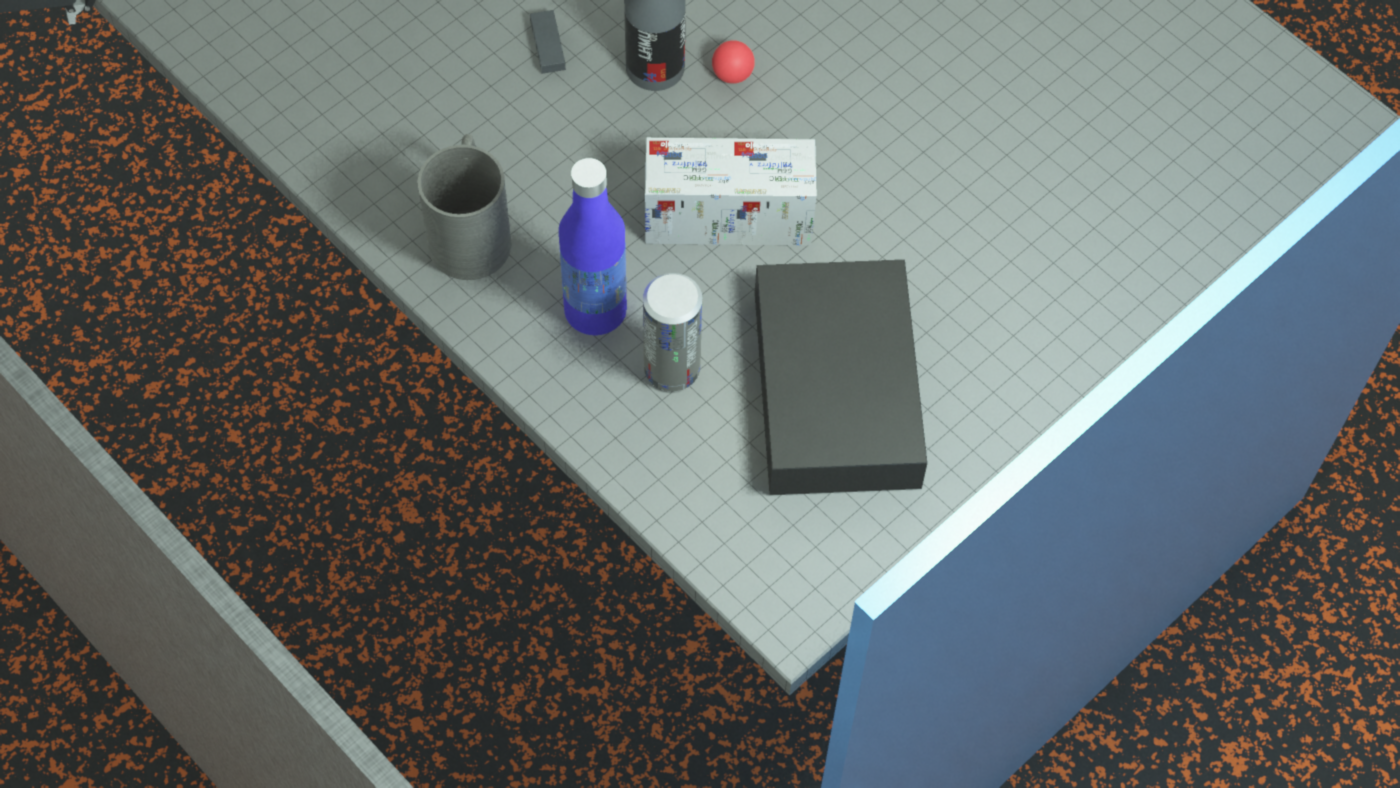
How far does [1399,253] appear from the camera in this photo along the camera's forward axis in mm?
2296

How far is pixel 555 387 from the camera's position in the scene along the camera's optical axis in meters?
2.186

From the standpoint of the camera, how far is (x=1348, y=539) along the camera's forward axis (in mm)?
2948

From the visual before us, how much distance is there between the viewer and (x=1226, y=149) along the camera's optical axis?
7.628 feet

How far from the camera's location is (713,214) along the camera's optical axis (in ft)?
7.269

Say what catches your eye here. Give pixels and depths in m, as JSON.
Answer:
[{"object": "box", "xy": [839, 378], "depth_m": 2.133}]

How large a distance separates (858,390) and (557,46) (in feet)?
1.662

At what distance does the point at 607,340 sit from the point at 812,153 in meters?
0.263

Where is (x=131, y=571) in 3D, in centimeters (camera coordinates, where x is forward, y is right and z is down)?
(206.6, -50.3, 15.7)

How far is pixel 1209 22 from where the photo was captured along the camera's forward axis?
2400mm

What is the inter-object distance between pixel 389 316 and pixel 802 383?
42.61 inches

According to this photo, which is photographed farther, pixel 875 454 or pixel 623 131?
pixel 623 131

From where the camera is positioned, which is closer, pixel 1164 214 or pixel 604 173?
pixel 604 173

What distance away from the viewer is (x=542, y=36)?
2363 millimetres

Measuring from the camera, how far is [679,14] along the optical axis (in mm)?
2259

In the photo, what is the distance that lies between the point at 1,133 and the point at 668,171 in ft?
4.551

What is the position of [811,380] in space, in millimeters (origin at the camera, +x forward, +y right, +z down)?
(2132, 102, -12)
